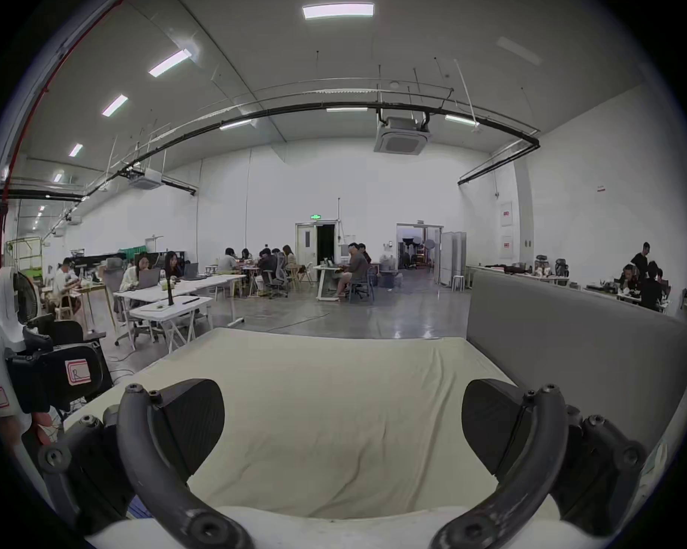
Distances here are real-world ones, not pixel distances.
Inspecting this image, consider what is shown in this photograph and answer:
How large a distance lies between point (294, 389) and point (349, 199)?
6906 millimetres

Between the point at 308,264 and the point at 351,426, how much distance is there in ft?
22.217

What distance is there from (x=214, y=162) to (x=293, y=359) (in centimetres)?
934.4

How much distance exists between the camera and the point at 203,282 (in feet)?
7.316

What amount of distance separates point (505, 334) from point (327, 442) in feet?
3.301

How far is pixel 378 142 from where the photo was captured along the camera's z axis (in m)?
3.653

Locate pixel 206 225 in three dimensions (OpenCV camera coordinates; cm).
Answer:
(-556.9, -200.4, 732.3)

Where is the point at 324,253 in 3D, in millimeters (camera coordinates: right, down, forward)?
(-643, -722, 7278)

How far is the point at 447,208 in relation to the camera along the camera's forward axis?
6859 millimetres

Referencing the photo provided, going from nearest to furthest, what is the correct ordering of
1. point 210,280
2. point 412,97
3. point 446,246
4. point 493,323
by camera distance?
point 493,323, point 210,280, point 412,97, point 446,246

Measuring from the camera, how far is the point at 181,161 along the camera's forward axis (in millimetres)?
6606

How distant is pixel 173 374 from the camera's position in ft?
2.613

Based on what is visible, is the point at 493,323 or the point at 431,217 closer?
the point at 493,323

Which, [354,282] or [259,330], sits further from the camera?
[354,282]

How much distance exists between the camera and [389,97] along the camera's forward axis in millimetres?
4078

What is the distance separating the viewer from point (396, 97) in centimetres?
404.6

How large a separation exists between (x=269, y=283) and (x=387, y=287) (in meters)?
3.416

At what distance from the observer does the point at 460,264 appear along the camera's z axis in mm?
6000

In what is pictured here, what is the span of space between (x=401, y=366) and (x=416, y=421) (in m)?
0.434

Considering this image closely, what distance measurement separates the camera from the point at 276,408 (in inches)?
27.97

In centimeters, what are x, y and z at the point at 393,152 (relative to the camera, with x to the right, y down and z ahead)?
(107.9, -261.6, 399.4)

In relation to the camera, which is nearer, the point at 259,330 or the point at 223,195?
the point at 259,330

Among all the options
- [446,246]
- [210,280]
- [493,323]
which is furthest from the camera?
[446,246]
